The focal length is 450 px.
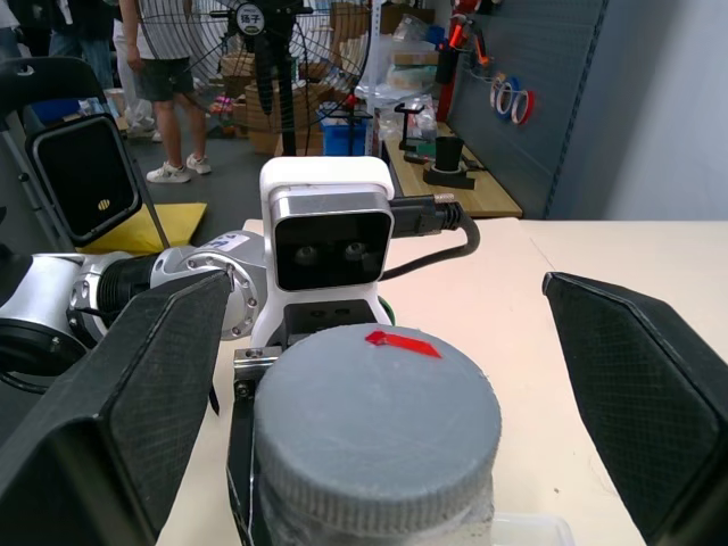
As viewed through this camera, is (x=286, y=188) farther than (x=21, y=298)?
No

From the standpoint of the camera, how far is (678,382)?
62 mm

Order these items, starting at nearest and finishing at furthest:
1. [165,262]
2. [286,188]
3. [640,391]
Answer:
1. [640,391]
2. [286,188]
3. [165,262]

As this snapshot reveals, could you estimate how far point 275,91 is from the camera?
3.631 feet

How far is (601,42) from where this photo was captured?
859 millimetres

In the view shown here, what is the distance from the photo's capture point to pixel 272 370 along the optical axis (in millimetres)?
86

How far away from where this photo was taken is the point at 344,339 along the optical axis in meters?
0.088

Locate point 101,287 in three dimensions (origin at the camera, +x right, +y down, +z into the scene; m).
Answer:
(-0.158, 0.016, 0.273)

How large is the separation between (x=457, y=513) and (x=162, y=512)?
0.045 metres

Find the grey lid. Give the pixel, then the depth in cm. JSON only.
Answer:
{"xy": [375, 411], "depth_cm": 7.2}

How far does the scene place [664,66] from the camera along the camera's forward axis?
94.0 centimetres

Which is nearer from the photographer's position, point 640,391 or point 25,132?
point 640,391

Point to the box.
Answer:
[537,527]

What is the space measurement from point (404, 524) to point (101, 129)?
1.450m

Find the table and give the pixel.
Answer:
[569,262]

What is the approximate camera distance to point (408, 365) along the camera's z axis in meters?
0.083

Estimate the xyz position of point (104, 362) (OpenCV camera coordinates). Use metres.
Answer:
(-0.035, 0.014, 0.061)

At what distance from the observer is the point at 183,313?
7.6cm

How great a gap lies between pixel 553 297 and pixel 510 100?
115.2cm

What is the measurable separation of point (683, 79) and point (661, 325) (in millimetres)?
1101
